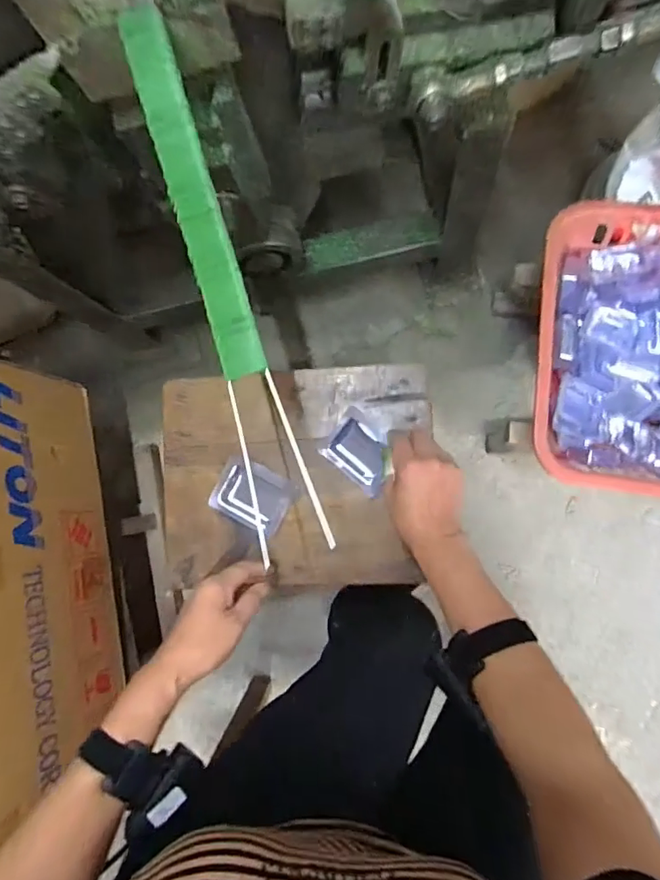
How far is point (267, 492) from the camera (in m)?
0.553
